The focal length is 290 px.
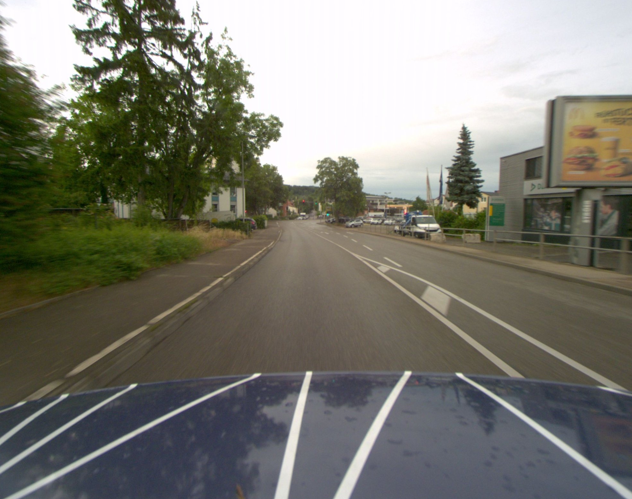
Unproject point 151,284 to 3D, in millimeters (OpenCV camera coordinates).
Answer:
(-4064, 847, 7217)

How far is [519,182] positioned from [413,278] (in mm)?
20216

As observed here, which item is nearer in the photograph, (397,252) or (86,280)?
(86,280)

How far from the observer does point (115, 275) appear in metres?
6.90

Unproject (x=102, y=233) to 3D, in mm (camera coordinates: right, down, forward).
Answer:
(-6689, -520, 9010)

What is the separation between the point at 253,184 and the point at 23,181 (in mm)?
52528

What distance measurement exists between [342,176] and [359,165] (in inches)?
187

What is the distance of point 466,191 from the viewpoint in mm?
30657

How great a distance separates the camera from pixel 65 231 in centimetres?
869

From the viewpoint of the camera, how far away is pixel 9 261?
5601mm

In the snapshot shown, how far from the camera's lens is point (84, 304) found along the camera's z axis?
543cm

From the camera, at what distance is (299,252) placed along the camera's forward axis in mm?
15698

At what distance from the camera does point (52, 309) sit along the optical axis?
16.7ft

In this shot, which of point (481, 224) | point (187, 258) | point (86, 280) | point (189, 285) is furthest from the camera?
point (481, 224)

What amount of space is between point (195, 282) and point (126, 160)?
13.0 m

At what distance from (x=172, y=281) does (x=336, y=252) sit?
850 centimetres

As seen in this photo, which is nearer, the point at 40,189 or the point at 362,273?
the point at 40,189

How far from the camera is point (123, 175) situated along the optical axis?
18314mm

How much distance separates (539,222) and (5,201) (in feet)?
86.0

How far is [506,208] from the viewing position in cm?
2343

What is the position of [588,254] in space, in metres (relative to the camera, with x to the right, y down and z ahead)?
(8.58, 0.12, 9.45)

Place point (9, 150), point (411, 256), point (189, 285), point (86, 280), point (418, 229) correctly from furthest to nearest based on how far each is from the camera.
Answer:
point (418, 229) > point (411, 256) > point (189, 285) > point (86, 280) > point (9, 150)

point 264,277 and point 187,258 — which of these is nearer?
point 264,277
